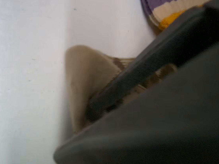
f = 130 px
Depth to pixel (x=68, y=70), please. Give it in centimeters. 9.2 centimeters
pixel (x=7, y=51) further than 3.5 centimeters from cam yes
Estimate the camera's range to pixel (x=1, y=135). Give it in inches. 3.0 inches
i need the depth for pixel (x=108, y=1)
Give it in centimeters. 10.8 centimeters
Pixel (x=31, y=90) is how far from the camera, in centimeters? 8.2 centimeters
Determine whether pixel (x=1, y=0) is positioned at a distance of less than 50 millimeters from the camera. no
